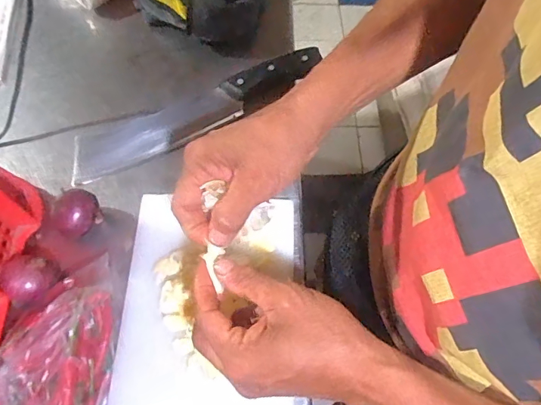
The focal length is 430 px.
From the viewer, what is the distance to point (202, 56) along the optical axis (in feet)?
1.691

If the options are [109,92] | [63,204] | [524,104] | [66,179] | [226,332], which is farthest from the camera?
[109,92]

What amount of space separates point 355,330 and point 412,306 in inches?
2.55

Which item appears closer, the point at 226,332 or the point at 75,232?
the point at 226,332

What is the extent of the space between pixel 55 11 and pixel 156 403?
509 mm

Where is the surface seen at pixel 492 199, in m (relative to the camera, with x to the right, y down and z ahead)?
(0.128, -0.002, 0.246)

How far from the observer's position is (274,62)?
0.489 metres

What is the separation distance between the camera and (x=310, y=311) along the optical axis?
0.897ft

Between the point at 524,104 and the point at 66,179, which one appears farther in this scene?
the point at 66,179

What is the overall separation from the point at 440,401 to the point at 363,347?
0.052 meters

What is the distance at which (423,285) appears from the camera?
29.8 cm

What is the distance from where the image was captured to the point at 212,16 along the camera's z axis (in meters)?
0.507

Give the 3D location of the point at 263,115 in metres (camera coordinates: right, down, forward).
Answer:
(-0.005, -0.062, 0.302)

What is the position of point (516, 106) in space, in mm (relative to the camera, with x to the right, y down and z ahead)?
(128, -50, 222)

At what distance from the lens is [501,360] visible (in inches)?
9.88

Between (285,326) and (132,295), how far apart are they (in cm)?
17.4

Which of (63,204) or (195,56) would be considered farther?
(195,56)

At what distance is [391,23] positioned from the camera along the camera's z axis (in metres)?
0.313

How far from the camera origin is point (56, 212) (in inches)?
15.44

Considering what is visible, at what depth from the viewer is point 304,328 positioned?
0.875 feet

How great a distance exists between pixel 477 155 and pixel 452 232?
52 millimetres

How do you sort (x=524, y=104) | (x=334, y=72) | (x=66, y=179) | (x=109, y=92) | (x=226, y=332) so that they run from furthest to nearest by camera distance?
1. (x=109, y=92)
2. (x=66, y=179)
3. (x=334, y=72)
4. (x=226, y=332)
5. (x=524, y=104)

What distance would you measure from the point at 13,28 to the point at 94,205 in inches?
12.36
